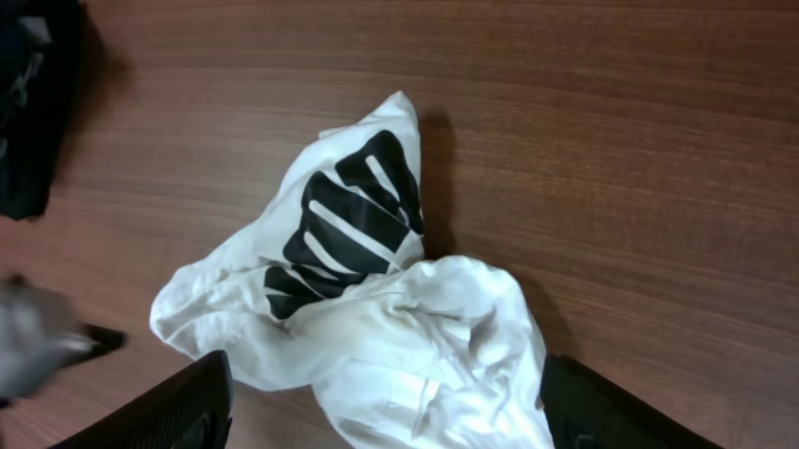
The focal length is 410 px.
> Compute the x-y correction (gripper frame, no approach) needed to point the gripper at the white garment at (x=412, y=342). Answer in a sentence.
Shift 1.0 centimeters right and 11.5 centimeters down.
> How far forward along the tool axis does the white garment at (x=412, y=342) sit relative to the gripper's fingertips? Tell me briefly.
Roughly 14.3 centimeters ahead of the tips.
